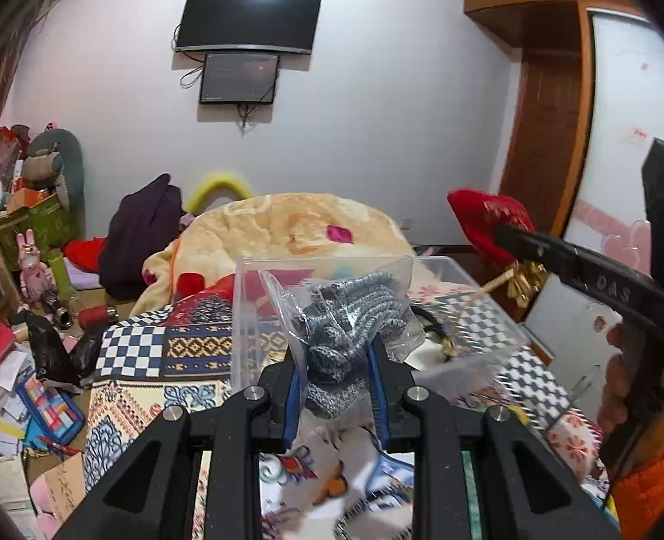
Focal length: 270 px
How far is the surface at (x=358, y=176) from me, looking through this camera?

1656mm.

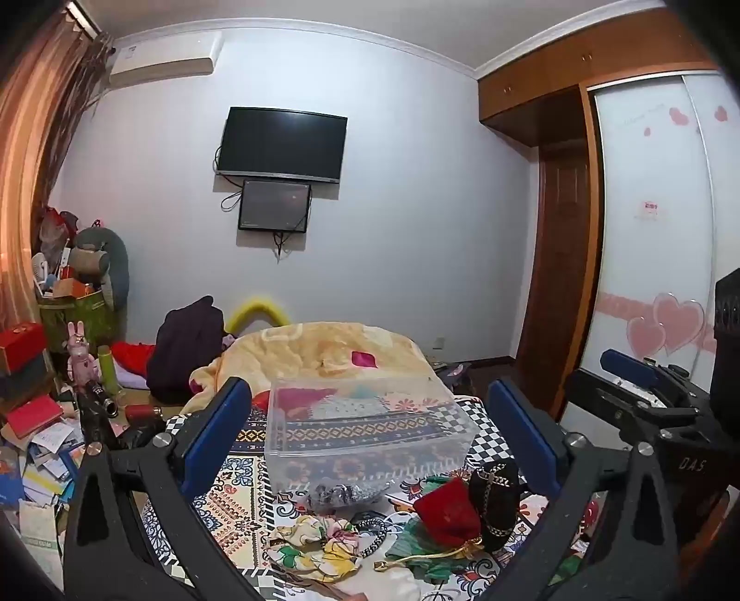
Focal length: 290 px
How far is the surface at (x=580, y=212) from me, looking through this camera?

1671mm.

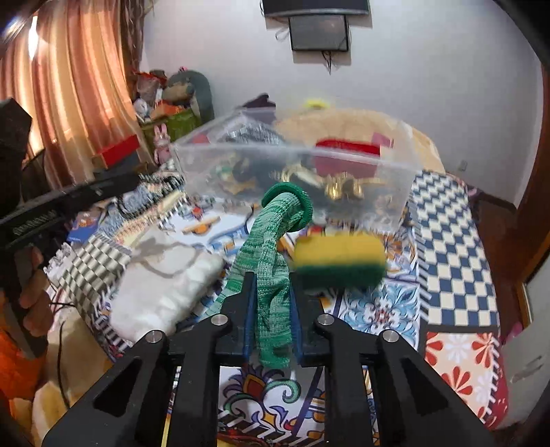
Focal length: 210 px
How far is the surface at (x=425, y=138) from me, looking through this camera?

628mm.

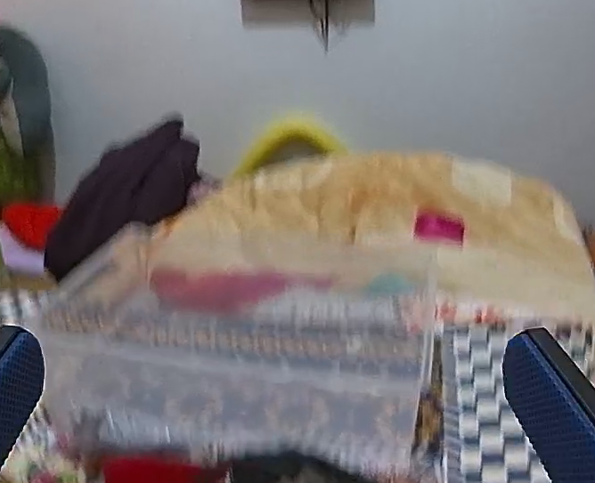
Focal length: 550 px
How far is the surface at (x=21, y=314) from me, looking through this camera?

482mm.

